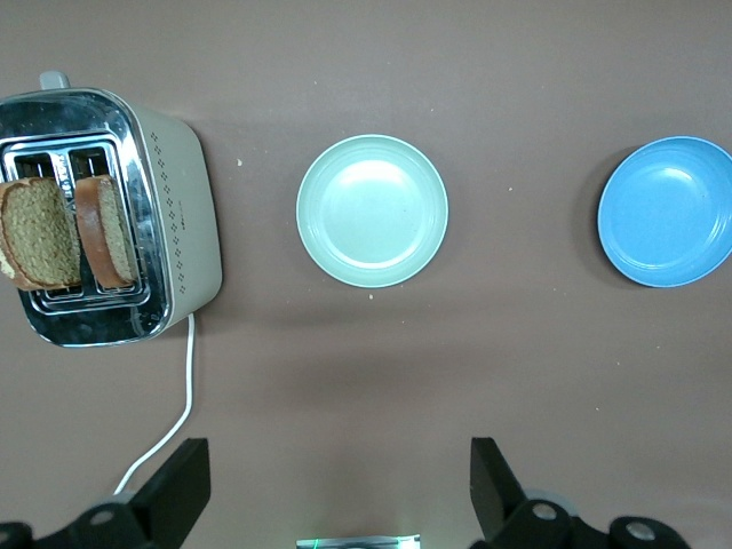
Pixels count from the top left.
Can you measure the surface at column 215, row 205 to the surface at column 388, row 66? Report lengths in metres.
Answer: About 0.293 m.
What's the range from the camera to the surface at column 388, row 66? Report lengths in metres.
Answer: About 0.571 m.
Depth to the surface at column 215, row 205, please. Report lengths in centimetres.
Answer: About 60.2 cm.
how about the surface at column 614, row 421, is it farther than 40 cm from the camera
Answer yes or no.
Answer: Yes.
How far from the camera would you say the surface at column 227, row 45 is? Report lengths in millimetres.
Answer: About 566 mm.
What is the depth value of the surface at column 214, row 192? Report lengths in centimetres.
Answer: About 59.9 cm.
